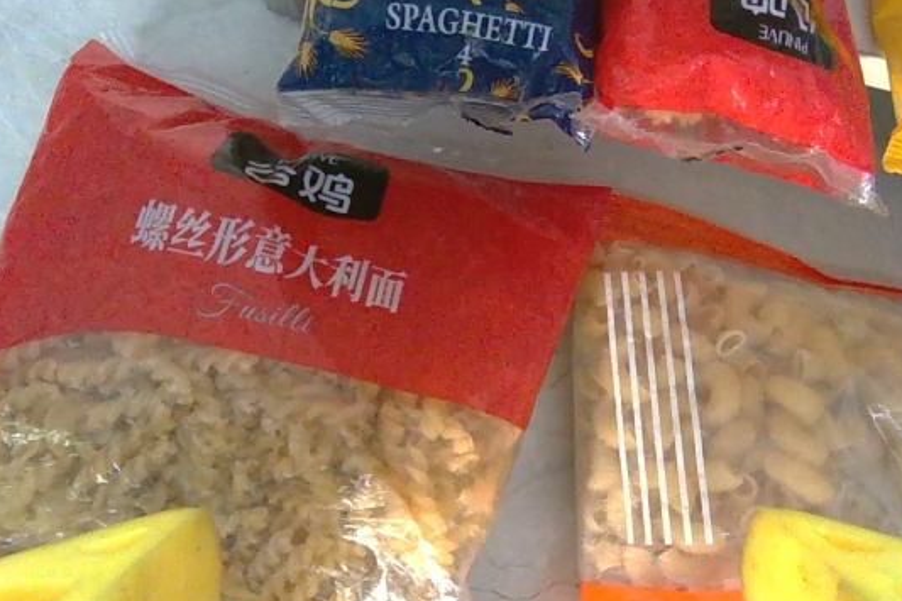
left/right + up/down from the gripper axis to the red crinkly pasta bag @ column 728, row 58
6.0 cm to the right; 5.4 cm up
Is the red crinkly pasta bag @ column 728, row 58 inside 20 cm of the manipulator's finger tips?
yep
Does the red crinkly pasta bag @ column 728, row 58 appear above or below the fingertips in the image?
above
